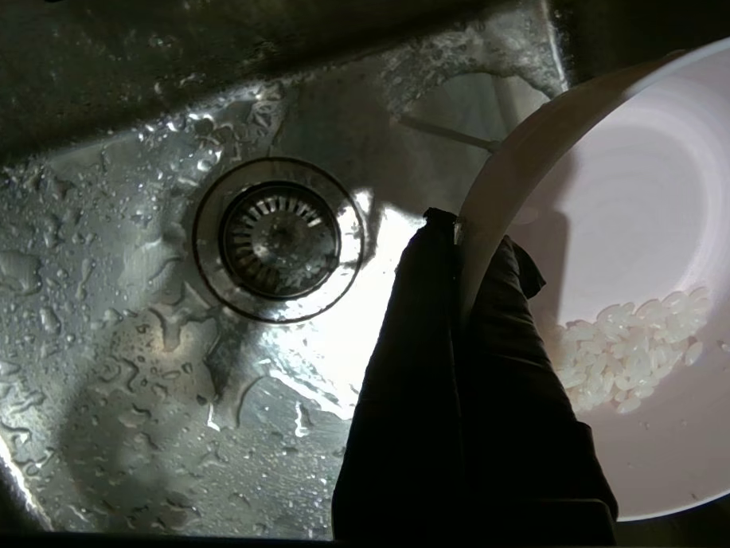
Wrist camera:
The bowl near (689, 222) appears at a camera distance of 15.8 centimeters.
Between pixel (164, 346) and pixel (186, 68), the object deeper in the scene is pixel (164, 346).
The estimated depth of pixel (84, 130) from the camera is 34.4 centimeters.
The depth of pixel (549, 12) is 34.1 centimeters.
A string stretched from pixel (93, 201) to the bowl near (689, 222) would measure 35.2 centimeters.
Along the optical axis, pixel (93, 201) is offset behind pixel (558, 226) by 20.3 centimeters.
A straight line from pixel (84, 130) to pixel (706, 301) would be 35.8 centimeters long.
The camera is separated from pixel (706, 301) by 16.1 centimeters.
